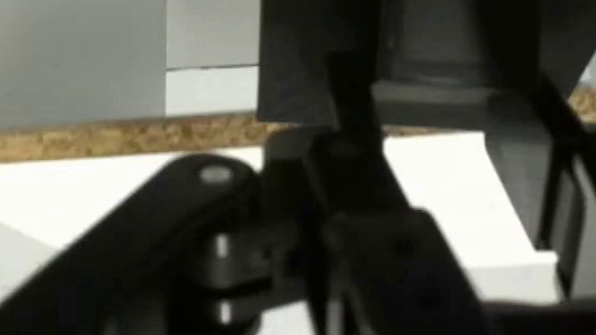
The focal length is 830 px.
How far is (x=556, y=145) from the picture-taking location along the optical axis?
13.7cm

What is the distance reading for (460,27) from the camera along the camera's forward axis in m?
0.158

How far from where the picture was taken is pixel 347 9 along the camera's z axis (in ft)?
0.547

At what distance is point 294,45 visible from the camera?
0.175 metres

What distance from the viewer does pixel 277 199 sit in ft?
0.425

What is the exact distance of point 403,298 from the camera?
9.0 cm
